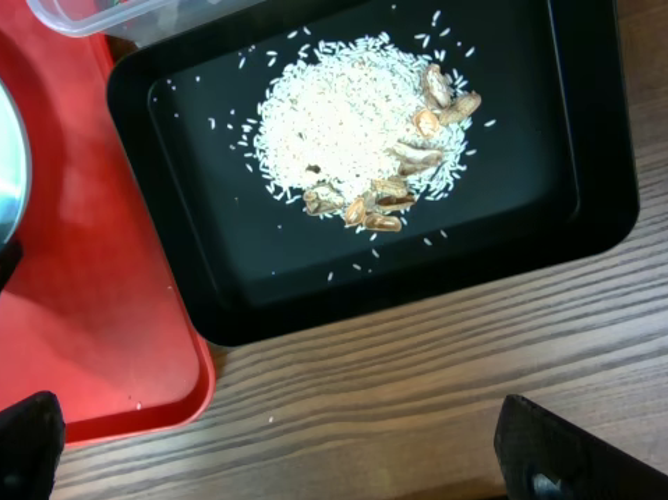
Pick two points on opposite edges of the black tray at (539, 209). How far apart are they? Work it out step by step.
Actual size ≈ 27.0 cm
Edges: (145, 199), (623, 80)
Size in the image = √((623 − 145)² + (199 − 80)²) = 493 px
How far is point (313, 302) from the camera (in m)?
0.31
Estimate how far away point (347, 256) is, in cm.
30.7
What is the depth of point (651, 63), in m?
0.26
